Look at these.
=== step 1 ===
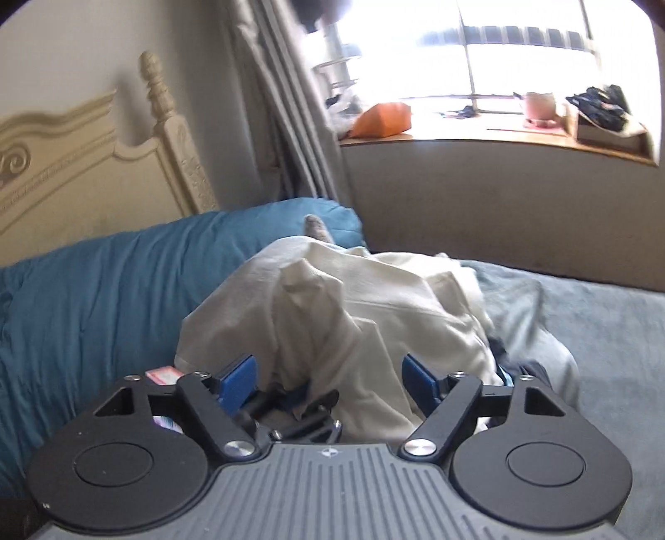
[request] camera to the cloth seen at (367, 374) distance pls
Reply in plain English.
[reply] The depth of the cloth seen at (367, 374) is 11.4 in.
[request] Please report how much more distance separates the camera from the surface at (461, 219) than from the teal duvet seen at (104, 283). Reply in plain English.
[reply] The distance from the camera to the surface at (461, 219) exceeds that to the teal duvet seen at (104, 283) by 29.2 in.
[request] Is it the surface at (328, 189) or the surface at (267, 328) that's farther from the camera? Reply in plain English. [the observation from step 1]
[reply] For the surface at (328, 189) versus the surface at (267, 328), the deeper object is the surface at (328, 189).
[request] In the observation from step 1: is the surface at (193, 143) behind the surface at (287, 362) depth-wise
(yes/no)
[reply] Yes.
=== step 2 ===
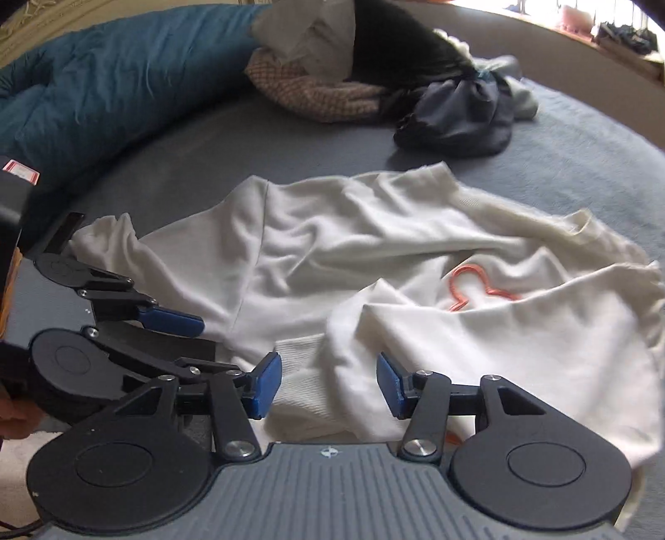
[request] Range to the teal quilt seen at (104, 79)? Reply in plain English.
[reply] The photo places the teal quilt seen at (104, 79) at a depth of 15.3 in.
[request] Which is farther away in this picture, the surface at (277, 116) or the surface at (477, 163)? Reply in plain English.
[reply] Of the surface at (277, 116) and the surface at (477, 163), the more remote from the camera is the surface at (277, 116).
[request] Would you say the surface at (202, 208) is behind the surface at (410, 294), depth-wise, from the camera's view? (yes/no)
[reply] Yes.
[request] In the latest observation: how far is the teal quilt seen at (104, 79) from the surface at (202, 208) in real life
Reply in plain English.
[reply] Going straight from the surface at (202, 208) to the teal quilt seen at (104, 79) covers 16.2 in.
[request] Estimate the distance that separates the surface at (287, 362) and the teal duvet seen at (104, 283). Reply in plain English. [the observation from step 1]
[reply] A string stretched from the surface at (287, 362) to the teal duvet seen at (104, 283) would measure 16.9 in.
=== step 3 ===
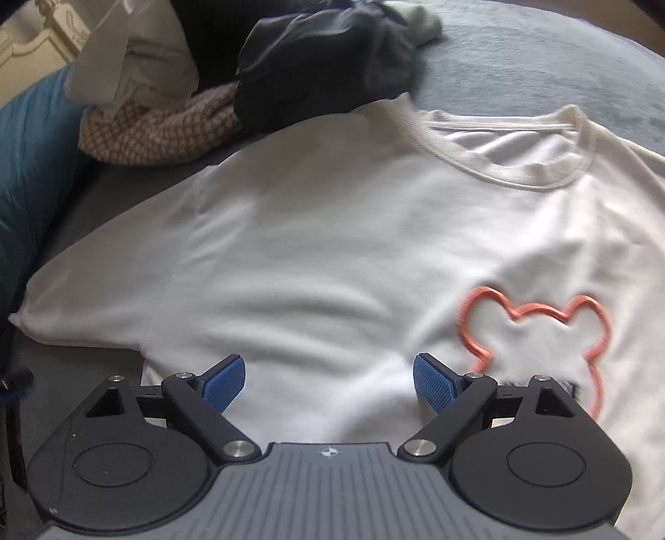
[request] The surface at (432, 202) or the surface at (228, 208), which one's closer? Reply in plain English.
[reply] Weighing the surface at (228, 208) against the surface at (432, 202) for camera distance, the nearer is the surface at (432, 202).
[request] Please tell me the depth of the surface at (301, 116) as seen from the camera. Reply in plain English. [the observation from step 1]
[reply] The surface at (301, 116) sits 43.3 in from the camera.
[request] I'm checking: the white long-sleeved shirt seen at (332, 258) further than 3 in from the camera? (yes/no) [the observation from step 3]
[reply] Yes.
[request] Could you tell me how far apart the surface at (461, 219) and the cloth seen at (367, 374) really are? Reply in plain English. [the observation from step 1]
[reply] Between the surface at (461, 219) and the cloth seen at (367, 374), the distance is 43.9 in.
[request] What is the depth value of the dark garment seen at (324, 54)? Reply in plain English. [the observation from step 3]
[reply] The distance between the lens and the dark garment seen at (324, 54) is 8.4 in.
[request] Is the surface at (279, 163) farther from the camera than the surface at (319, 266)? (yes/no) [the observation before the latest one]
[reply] Yes.
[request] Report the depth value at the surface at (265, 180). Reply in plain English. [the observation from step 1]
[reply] The surface at (265, 180) sits 49.1 in from the camera.
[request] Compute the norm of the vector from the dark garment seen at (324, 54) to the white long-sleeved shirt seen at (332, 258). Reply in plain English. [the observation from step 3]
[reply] From the dark garment seen at (324, 54) to the white long-sleeved shirt seen at (332, 258) it is 7.1 in.
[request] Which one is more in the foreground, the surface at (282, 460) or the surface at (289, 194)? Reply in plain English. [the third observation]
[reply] Between the surface at (282, 460) and the surface at (289, 194), the one that comes first in depth is the surface at (282, 460).
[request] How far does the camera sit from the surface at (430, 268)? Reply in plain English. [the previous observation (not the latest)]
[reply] Relative to the camera, the surface at (430, 268) sits at a depth of 10.7 in.
